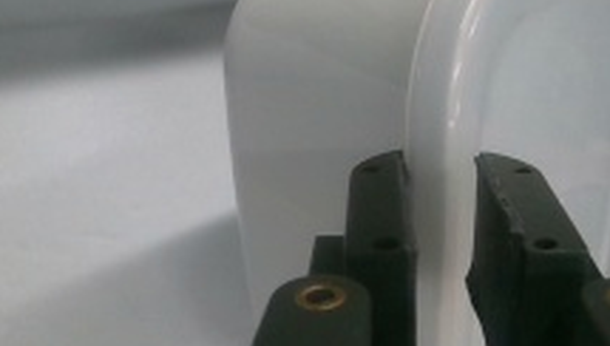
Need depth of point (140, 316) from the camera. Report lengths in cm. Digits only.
18.6
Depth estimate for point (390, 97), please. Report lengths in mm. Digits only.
129
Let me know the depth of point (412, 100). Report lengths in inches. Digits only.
4.5
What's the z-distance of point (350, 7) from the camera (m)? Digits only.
0.139
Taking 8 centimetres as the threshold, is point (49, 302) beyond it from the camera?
yes
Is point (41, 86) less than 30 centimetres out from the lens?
yes
